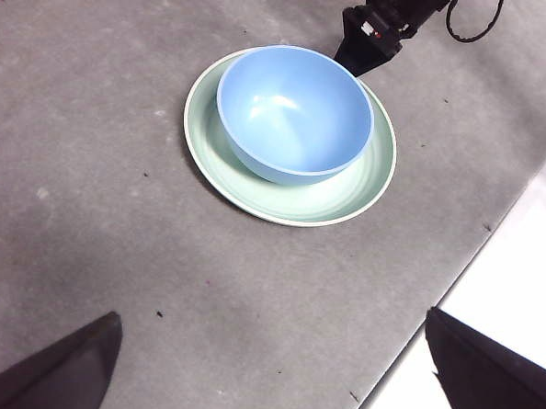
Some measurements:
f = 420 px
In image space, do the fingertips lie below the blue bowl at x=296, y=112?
Yes.
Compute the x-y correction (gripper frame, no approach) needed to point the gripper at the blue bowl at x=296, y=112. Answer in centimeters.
Needs 2.0 cm right and 2.6 cm up to point at the blue bowl.
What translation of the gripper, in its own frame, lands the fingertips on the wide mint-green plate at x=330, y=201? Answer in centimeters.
Using the gripper's own axes, the move from the fingertips to the wide mint-green plate at x=330, y=201 is 5.0 cm right, 4.8 cm down and 26.5 cm forward.
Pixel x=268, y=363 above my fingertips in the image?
No.
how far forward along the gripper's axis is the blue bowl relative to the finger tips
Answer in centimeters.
Approx. 32.8 cm.
